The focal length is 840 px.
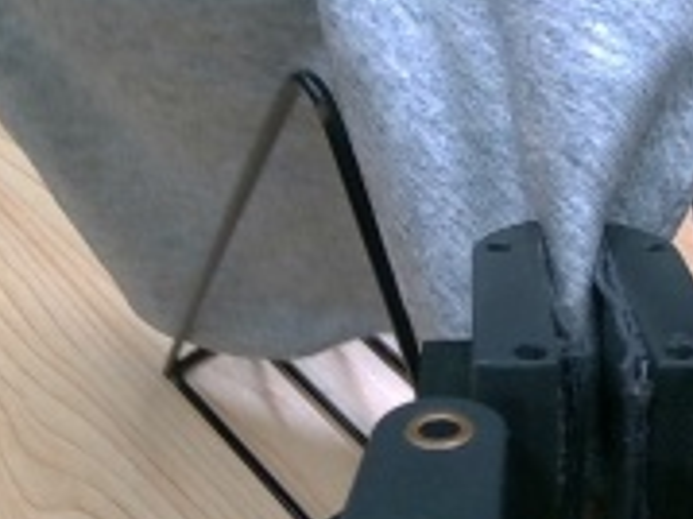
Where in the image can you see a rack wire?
(342, 180)

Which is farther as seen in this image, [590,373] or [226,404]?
[226,404]

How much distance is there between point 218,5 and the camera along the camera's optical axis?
0.148 meters

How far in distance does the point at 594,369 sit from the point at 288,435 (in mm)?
220

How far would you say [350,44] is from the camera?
0.124m

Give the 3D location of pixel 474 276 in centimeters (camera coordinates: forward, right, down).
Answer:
(9.0, 1.4, 0.2)

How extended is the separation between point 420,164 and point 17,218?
29.5 centimetres

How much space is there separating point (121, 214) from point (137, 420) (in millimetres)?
124

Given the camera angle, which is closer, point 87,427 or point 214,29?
point 214,29

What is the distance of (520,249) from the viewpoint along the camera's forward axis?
0.310 feet

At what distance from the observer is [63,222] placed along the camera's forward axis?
1.215 ft

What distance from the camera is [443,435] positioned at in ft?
0.227

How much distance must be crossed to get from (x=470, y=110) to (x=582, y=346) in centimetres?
4.0

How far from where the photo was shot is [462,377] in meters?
0.084

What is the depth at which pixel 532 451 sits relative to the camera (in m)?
0.076

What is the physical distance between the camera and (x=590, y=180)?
0.312 ft

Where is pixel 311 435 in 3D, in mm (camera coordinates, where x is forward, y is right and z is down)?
(296, -11, 60)

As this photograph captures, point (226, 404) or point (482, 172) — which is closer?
point (482, 172)
